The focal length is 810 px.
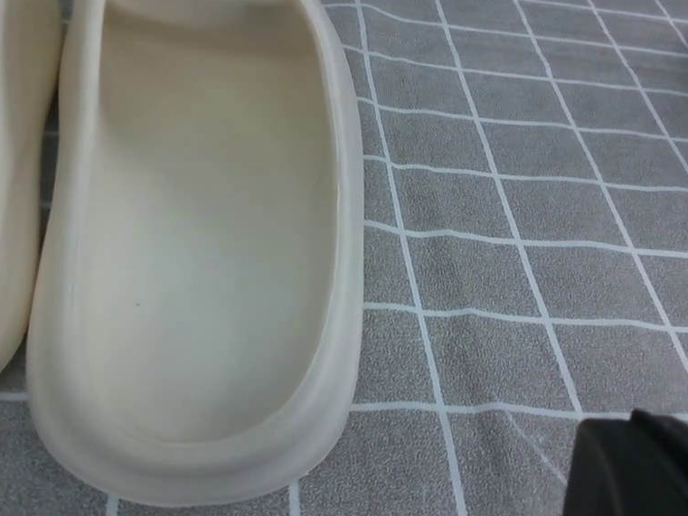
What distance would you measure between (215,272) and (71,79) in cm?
7.4

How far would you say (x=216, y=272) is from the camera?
0.805 ft

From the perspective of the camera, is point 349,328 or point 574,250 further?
point 574,250

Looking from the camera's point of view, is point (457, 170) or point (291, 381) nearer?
point (291, 381)

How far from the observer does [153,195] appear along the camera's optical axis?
25.8cm

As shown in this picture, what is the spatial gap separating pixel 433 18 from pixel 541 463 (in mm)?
259

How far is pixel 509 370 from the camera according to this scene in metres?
0.265

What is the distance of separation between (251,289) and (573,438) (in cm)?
10.8

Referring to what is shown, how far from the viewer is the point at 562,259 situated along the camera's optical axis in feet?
1.016

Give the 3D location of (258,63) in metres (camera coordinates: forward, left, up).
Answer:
(0.291, 0.031, 0.069)

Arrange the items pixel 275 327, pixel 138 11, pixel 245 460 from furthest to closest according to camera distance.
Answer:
pixel 138 11
pixel 275 327
pixel 245 460

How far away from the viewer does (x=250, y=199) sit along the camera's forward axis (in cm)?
26.8

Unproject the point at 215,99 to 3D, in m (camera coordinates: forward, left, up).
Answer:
(0.295, 0.046, 0.057)

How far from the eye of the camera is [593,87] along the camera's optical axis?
409mm

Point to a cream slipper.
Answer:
[198,217]

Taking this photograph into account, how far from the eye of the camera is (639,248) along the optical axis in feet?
1.067

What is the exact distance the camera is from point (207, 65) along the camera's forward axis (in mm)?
299

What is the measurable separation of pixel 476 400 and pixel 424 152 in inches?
4.93
